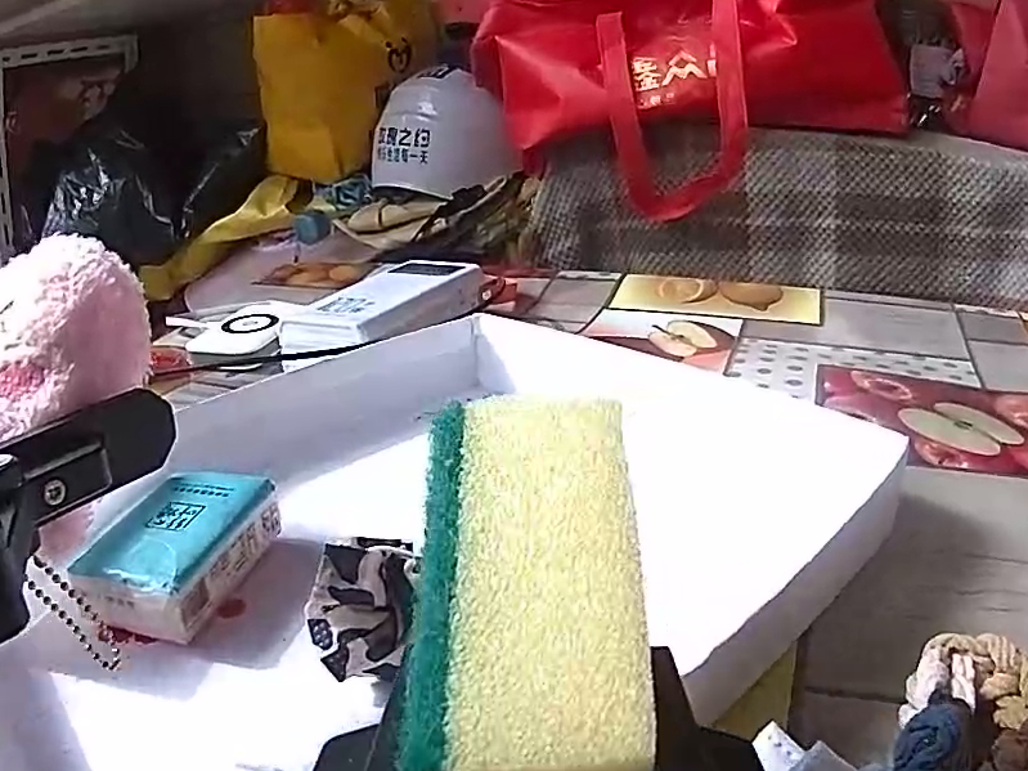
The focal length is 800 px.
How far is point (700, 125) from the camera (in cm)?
65.3
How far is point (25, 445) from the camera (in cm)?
13.2
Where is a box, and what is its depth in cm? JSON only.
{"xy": [175, 552], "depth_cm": 24.4}
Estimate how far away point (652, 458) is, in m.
0.352
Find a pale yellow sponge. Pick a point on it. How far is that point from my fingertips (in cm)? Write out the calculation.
Where the fingertips would meet: pixel (541, 681), depth ~ 12.9 cm
Pale yellow sponge: pixel (526, 685), depth ~ 8.8 cm
Ahead = object depth - fingertip depth = 8.8 - 12.9 = -4.1 cm
Right of the fingertips ~ -0.2 cm
Down from the fingertips ~ -1.1 cm
Distance = sqrt(ahead**2 + right**2 + down**2) = sqrt((-4.1)**2 + (-0.2)**2 + (-1.1)**2) = 4.2 cm
